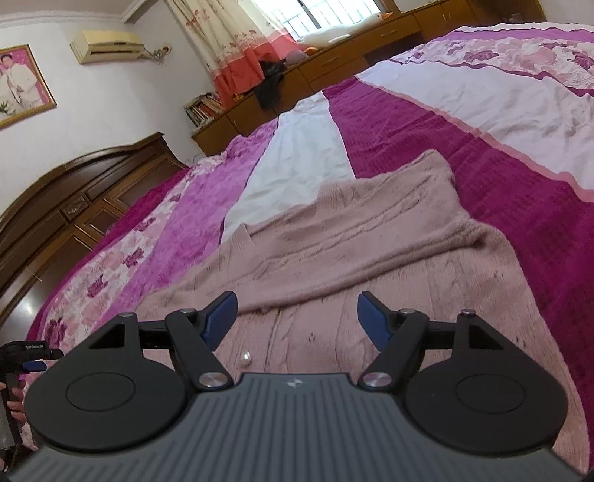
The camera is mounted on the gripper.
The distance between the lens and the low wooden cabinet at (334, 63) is 1.95 m.
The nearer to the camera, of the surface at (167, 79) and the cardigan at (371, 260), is the cardigan at (371, 260).
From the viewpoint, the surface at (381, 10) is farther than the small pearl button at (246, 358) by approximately 1.71 m.
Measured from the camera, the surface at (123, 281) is 0.68 m away.
